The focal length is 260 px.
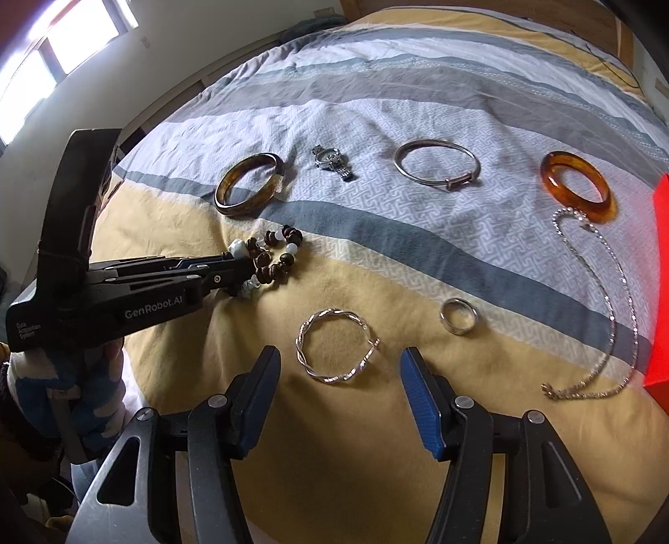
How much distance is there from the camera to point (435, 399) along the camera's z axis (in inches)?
2.96

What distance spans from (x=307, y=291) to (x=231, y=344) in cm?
5.5

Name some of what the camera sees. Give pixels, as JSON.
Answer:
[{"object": "twisted silver bangle", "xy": [335, 345]}, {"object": "small silver ring", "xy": [459, 321]}, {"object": "silver chain", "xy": [612, 330]}, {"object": "amber bangle", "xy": [578, 184]}]

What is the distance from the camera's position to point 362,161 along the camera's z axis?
0.189 metres

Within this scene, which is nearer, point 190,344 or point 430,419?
point 430,419

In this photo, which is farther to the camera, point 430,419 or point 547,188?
point 547,188

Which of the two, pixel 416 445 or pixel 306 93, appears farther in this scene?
pixel 306 93

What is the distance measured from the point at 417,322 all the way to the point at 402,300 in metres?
0.014

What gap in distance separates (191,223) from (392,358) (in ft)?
0.716

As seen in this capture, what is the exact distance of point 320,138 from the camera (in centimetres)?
22.1

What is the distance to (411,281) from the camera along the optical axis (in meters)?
0.132

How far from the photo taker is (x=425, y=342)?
0.116 m

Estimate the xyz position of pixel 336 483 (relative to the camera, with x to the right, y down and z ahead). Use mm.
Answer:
(-2, 88, 91)

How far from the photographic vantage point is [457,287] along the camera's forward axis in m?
0.125

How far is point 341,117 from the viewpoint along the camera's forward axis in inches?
9.22

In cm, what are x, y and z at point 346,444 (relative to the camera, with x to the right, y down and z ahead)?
(0.3, 7.1, 10.0)

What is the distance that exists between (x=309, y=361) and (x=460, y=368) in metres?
0.073

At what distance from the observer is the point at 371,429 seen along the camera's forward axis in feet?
0.331
